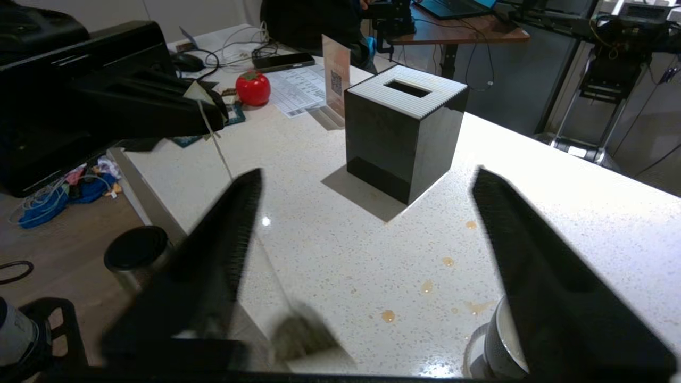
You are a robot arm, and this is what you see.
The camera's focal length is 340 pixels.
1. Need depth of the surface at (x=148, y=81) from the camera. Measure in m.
0.172
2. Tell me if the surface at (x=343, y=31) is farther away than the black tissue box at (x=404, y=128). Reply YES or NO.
YES
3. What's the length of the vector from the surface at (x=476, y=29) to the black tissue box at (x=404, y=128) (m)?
1.189
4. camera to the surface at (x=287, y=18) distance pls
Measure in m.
1.060
